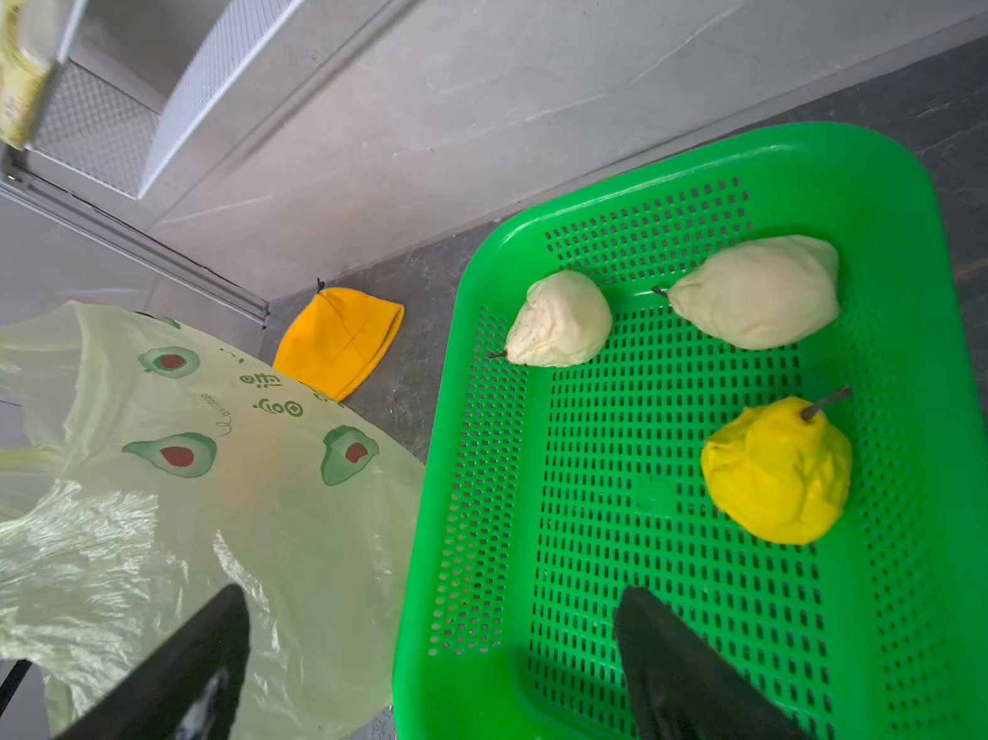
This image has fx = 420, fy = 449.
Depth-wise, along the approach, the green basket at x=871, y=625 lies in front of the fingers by 76 mm.
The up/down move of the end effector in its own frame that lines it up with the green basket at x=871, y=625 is 120 mm down.
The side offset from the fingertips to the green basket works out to 218 mm right.
